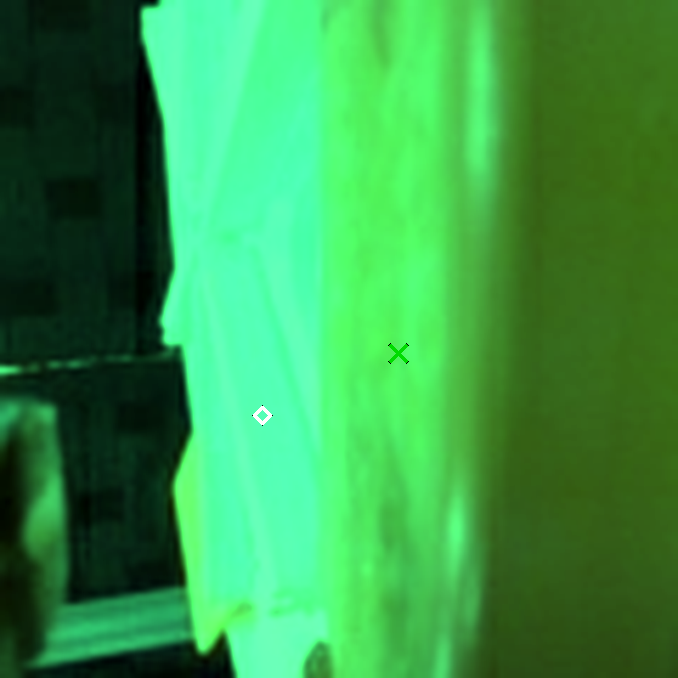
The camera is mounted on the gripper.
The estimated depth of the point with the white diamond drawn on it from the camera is 14.5 centimetres.
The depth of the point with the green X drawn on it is 5.1 centimetres.
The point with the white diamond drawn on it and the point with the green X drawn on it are 9.6 centimetres apart.
